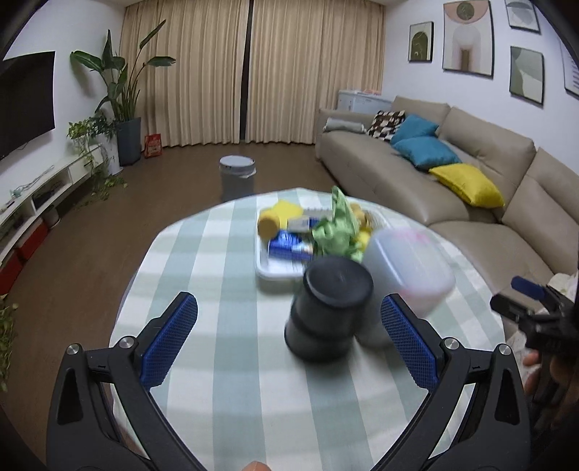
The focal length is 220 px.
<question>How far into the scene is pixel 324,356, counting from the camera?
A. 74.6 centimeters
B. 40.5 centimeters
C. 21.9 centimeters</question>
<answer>C.</answer>
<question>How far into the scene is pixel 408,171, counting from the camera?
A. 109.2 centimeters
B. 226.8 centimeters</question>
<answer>A.</answer>
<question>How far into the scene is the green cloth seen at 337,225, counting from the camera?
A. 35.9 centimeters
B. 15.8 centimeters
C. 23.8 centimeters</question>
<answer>A.</answer>
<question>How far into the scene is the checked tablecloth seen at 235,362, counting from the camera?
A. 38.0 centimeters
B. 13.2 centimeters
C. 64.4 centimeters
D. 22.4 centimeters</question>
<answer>D.</answer>
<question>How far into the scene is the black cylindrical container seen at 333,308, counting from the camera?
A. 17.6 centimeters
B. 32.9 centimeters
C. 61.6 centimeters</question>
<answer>A.</answer>
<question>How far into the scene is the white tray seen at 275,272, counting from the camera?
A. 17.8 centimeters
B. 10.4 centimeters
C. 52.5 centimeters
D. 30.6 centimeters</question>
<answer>D.</answer>
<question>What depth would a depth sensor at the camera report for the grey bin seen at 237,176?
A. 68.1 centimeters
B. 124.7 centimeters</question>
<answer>B.</answer>
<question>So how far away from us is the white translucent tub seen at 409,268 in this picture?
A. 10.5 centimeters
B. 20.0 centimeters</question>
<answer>B.</answer>
